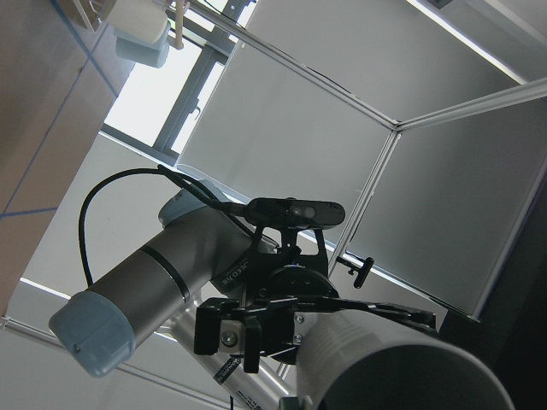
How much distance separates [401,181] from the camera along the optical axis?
2778 millimetres

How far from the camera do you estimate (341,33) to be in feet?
8.810

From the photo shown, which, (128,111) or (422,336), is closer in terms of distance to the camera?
(422,336)

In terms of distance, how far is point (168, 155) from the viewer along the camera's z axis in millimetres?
2611

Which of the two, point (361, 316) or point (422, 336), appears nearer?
point (422, 336)

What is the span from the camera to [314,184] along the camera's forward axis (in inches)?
104.30

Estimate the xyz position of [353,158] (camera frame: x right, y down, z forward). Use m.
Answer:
(0.539, -0.332, 2.696)

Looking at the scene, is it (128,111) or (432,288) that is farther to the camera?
(432,288)

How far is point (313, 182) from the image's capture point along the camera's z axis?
2647 millimetres

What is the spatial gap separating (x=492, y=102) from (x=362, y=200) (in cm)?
53.6

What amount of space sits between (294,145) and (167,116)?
0.853 meters

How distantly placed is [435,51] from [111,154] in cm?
229.4

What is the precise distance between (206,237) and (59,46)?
533mm

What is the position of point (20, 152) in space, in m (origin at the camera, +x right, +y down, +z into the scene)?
(-0.503, -0.109, 0.784)

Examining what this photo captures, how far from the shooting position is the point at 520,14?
7.685 ft

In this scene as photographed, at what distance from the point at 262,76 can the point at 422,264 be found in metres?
1.712

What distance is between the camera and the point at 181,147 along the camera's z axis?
8.646 ft

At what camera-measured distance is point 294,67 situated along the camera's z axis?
1369 mm

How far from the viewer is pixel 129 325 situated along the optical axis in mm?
385

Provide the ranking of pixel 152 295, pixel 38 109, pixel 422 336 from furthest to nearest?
pixel 38 109 > pixel 152 295 > pixel 422 336

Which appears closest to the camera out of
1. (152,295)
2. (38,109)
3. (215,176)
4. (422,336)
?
(422,336)

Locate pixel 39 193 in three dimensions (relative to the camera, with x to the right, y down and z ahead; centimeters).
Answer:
(-59.5, -3.5, 100.8)

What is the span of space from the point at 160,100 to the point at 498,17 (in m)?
2.158
